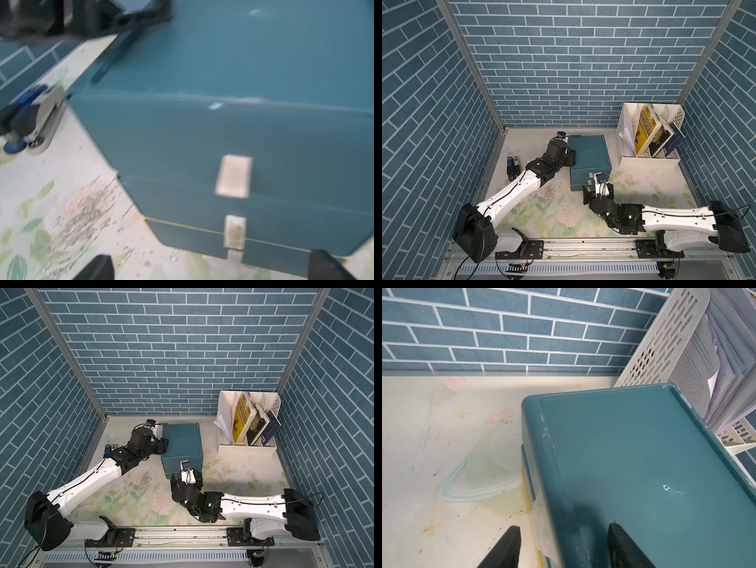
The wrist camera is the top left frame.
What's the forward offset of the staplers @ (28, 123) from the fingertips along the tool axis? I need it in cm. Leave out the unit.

29.1

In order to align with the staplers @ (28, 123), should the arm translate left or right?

left

